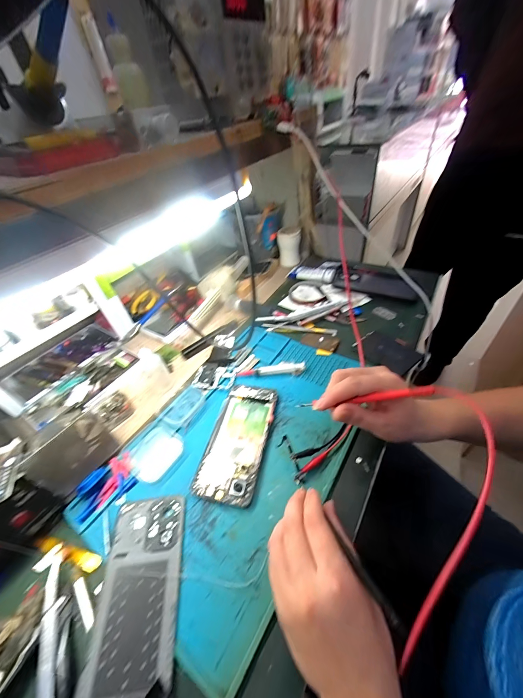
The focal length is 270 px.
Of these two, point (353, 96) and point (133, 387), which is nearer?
point (133, 387)

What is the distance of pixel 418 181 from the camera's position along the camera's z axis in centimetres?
160.1

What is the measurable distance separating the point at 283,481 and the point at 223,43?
0.553 meters

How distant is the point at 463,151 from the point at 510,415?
0.714 m

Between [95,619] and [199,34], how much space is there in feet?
2.033

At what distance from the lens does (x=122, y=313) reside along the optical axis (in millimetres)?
519

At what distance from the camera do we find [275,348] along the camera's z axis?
0.464m

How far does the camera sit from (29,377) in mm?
470

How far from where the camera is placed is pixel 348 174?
1.085 meters

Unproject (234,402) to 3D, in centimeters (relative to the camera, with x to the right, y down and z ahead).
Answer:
(-3.9, 7.7, 39.1)

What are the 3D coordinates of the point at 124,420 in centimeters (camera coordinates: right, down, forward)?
(-20.5, 10.7, 40.1)

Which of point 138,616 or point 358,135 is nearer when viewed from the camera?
point 138,616

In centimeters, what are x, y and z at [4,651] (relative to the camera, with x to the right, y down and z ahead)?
(-22.3, 26.3, 23.3)

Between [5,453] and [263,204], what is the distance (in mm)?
683

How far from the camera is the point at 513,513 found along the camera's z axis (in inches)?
32.95

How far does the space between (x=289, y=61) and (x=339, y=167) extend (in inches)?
46.80

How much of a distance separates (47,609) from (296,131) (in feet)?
2.085

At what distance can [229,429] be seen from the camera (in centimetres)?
36.2

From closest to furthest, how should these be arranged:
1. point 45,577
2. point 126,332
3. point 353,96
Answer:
point 45,577 → point 126,332 → point 353,96

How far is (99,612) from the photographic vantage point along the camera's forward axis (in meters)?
0.240

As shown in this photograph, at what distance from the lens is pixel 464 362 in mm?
1278

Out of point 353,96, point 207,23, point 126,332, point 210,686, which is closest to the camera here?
point 210,686

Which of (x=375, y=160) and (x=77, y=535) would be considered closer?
(x=77, y=535)
